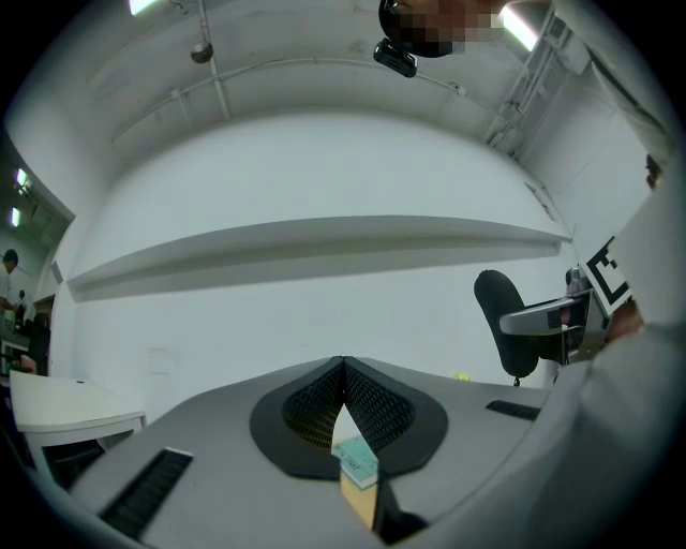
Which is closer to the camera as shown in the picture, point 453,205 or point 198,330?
point 198,330

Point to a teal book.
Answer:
[356, 462]

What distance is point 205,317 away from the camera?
523 mm

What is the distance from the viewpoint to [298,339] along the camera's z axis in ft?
1.743

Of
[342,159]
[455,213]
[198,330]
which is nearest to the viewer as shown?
[198,330]

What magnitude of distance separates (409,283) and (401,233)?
226 millimetres

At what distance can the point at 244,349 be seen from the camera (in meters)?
0.499

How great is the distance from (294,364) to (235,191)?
72.6 centimetres

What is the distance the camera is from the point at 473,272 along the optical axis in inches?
27.71

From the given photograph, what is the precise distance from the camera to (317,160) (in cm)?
68.3

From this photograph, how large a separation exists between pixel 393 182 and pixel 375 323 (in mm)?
611

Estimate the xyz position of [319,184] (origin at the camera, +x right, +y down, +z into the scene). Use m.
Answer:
(-0.090, -0.372, 0.603)

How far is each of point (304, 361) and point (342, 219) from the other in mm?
514

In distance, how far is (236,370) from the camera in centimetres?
46.6

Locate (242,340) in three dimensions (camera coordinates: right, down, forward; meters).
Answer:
(-0.359, 0.232, 0.509)

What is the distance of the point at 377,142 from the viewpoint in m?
0.826

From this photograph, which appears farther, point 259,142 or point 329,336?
point 259,142

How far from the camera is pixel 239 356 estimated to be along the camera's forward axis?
0.486 meters
